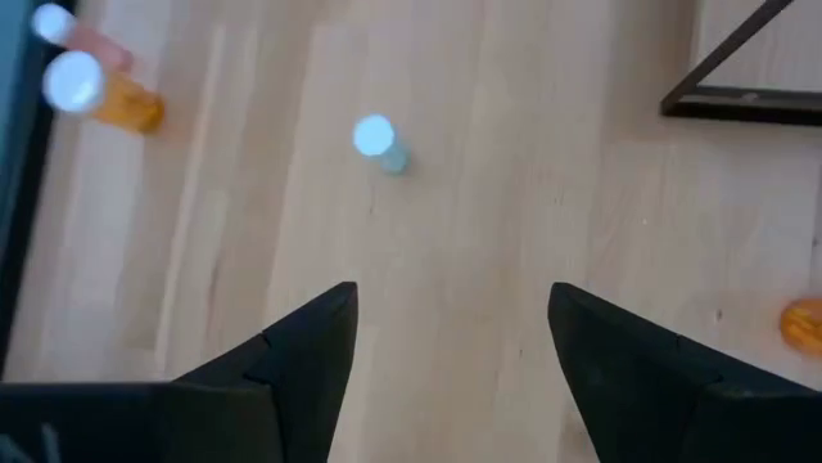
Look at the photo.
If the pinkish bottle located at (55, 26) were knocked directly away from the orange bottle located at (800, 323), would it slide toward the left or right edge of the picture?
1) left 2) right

1)

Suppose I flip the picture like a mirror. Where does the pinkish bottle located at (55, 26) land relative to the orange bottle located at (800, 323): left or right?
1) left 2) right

2)

